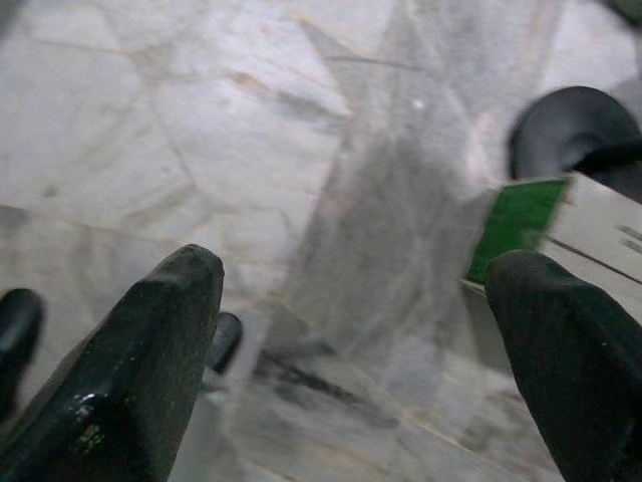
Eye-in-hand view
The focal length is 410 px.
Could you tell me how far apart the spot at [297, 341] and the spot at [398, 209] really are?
about 284 mm
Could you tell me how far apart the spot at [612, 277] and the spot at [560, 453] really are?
about 587 mm
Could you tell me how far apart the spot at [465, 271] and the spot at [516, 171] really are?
about 206 mm
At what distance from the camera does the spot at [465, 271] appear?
about 720 mm
